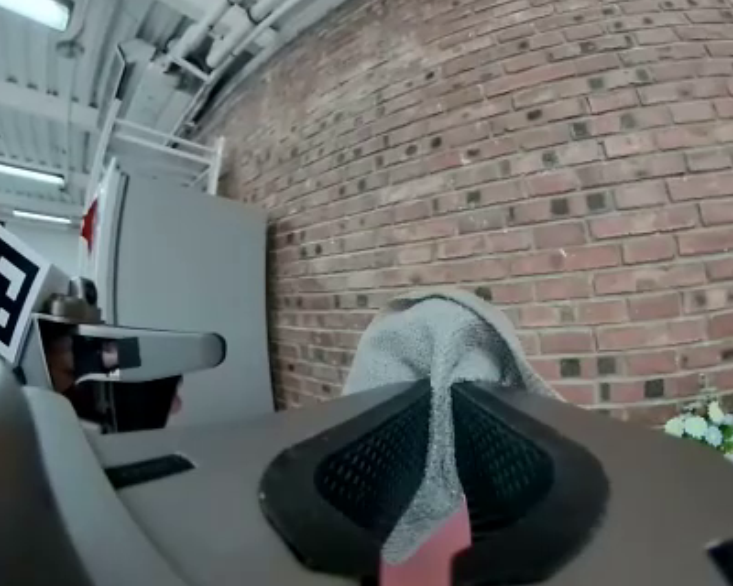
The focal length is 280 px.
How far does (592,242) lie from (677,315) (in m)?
0.240

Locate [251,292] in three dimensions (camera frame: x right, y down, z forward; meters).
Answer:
(-0.401, 0.004, 0.992)

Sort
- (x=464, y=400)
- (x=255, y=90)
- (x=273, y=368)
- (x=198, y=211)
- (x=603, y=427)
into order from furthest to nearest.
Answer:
(x=255, y=90), (x=273, y=368), (x=198, y=211), (x=464, y=400), (x=603, y=427)

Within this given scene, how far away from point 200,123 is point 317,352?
6.947 ft

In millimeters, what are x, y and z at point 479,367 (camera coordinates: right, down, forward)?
(44, 31, 105)

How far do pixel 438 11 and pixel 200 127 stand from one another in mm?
2033

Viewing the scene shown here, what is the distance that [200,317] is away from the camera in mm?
849

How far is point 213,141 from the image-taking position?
1643 mm

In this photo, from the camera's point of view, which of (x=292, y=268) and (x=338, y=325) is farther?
(x=292, y=268)

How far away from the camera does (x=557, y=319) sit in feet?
1.629

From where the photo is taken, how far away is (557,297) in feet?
1.619

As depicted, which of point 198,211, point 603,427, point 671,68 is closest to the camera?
point 603,427

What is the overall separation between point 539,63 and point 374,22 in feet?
2.392

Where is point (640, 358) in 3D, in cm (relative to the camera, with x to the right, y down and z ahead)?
(53.2, 16.3, 38.7)

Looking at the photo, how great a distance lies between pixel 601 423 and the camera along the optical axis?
6.2cm

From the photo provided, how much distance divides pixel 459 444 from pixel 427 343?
0.044 metres

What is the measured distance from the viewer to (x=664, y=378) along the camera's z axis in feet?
1.162

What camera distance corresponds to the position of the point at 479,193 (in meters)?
0.590

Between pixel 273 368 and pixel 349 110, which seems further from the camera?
pixel 273 368

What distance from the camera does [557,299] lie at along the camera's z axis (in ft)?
1.620

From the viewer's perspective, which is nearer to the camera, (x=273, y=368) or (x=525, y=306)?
(x=525, y=306)

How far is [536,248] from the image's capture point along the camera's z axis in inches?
20.32

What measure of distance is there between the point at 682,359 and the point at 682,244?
24.3cm
